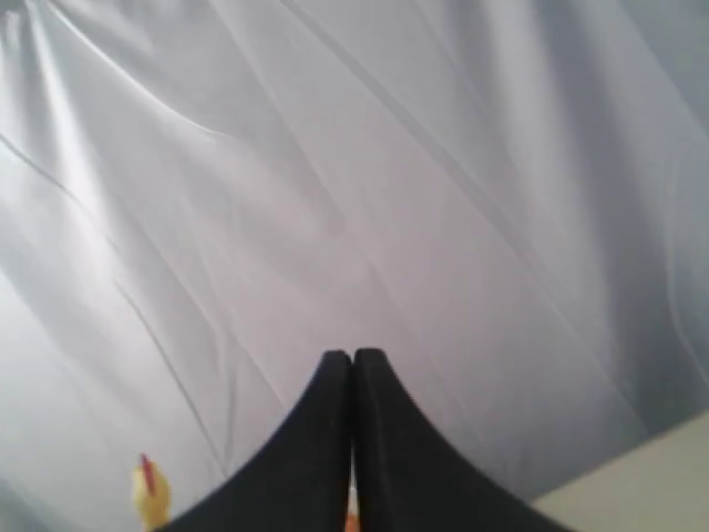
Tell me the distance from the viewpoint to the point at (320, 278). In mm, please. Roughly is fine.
875 mm
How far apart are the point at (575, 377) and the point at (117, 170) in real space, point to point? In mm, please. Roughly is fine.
803 mm
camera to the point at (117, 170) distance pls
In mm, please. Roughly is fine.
905 mm
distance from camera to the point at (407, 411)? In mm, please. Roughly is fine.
89 mm
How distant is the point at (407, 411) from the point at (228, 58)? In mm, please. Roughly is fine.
860 mm
